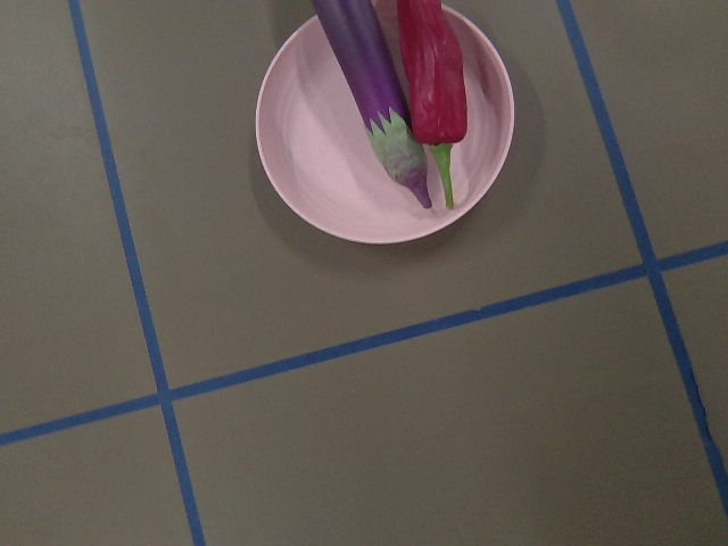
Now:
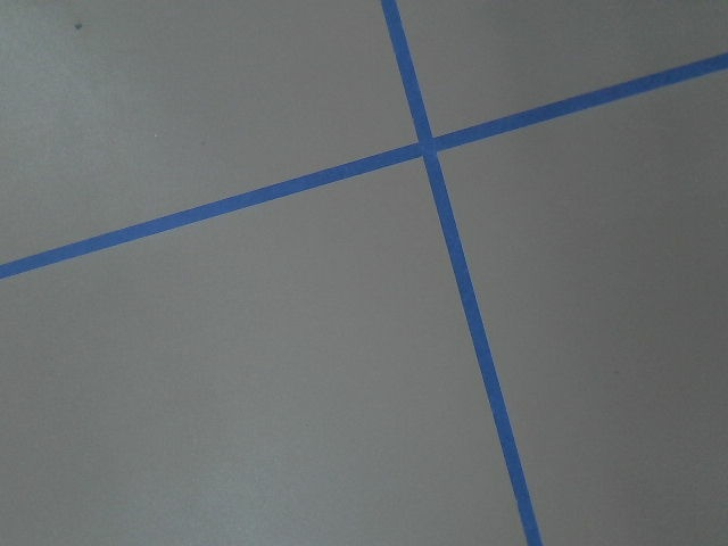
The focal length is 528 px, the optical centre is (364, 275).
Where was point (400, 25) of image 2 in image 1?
[147, 299]
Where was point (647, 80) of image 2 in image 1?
[337, 350]
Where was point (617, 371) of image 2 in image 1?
out of view
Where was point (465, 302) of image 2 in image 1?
[194, 530]
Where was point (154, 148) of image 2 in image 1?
out of view
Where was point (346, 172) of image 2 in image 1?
[102, 416]
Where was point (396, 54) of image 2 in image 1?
[143, 322]
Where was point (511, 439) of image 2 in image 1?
out of view
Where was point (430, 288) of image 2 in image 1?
[166, 516]
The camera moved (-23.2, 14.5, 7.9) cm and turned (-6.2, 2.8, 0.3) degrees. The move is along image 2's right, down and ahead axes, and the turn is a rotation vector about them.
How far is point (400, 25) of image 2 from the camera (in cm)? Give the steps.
Match in image 1: (147, 299)
Lens distortion: small
Without the rotation = (147, 299) rotated by (6.2, -2.8, -0.3) degrees = (116, 243)
Parallax in x = 116 − 400 = -284 px
Pixels from centre = 116 − 364 = -248 px
Depth = (focal length × move right − pixels from centre × move ahead) / parallax = (528 × (-23.2) − (-248) × 7.9) / (-284) = (-12249.6 − (-1959.2)) / (-284) = -10290.4 / (-284) = 36.2 cm
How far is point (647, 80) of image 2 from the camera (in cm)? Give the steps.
Match in image 1: (337, 350)
Lens distortion: small
Without the rotation = (337, 350) rotated by (6.2, -2.8, -0.3) degrees = (312, 293)
Parallax in x = 312 − 647 = -335 px
Pixels from centre = 312 − 364 = -52 px
Depth = (focal length × move right − pixels from centre × move ahead) / parallax = (528 × (-23.2) − (-52) × 7.9) / (-335) = (-12249.6 − (-410.8)) / (-335) = -11838.8 / (-335) = 35.3 cm
